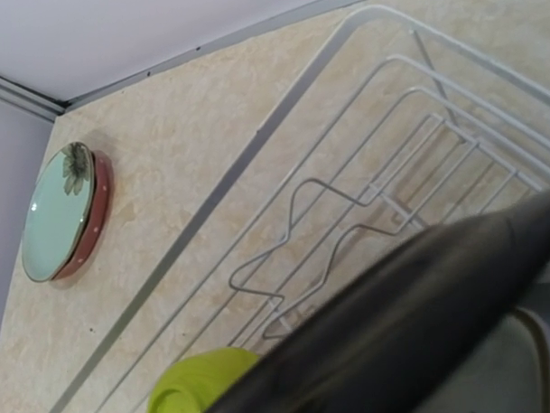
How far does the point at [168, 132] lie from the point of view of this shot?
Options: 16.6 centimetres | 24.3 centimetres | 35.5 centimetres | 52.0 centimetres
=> 52.0 centimetres
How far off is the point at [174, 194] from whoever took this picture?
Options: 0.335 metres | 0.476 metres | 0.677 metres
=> 0.476 metres
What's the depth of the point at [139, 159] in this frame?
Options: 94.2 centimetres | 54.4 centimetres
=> 54.4 centimetres
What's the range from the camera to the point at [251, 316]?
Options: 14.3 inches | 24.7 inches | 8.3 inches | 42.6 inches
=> 14.3 inches
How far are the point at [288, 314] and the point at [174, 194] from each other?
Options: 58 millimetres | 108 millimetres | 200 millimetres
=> 200 millimetres
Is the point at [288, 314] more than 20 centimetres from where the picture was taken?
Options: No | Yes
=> Yes
